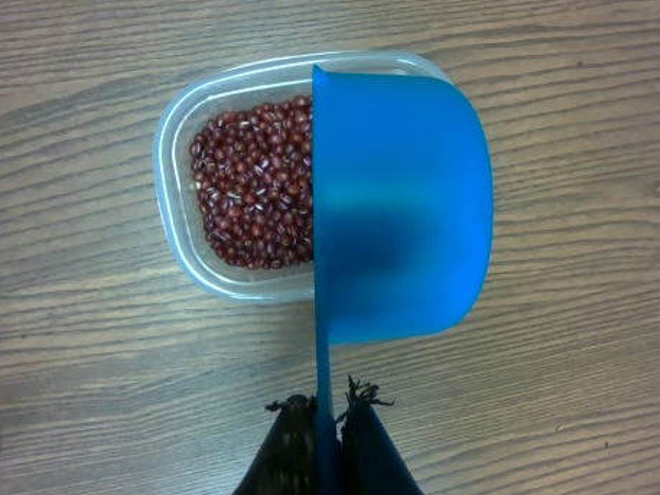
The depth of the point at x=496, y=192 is 32.0cm.
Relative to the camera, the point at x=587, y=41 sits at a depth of 31.6cm.
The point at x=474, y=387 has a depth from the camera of 33.2cm.
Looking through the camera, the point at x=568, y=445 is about 34.4cm away.
